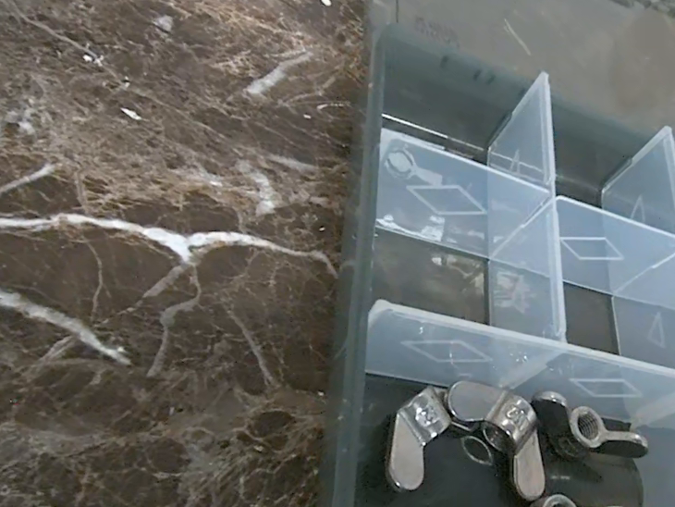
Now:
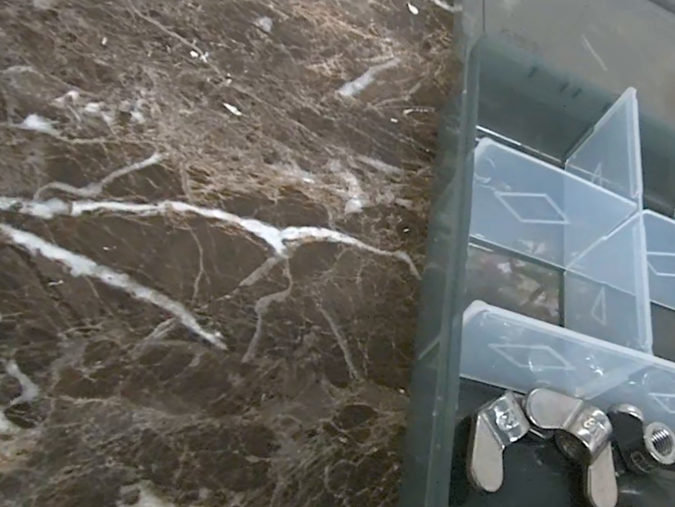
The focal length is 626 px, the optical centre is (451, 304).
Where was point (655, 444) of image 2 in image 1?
[581, 428]
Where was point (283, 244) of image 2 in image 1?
[190, 251]
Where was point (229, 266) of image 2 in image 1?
[131, 278]
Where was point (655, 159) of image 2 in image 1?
[578, 143]
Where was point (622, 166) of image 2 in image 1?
[537, 153]
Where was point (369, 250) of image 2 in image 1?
[283, 251]
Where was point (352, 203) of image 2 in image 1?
[264, 204]
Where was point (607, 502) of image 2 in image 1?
[535, 490]
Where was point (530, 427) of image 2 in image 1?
[452, 421]
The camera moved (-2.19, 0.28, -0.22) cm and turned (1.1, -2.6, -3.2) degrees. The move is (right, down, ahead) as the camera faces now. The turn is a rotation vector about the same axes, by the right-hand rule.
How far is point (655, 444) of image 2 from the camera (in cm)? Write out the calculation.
In image 1: (581, 428)
Lens distortion: small, but non-square pixels can throw off triangulation
Depth by eye ≈ 27.0 cm
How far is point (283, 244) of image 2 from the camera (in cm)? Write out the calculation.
In image 1: (190, 251)
Lens distortion: small
Corrected for the turn = (190, 251) rotated by (-1.1, 2.6, 3.2) degrees = (226, 250)
Parallax in x = 226 − 283 = -57 px
Pixels from centre = 226 − 451 = -225 px
Depth = (focal length × move right − pixels from centre × move ahead) / parallax = (626 × (-2.19) − (-225) × (-0.22)) / (-57) = (-1370.94 − 49.5) / (-57) = -1420.44 / (-57) = 24.9 cm
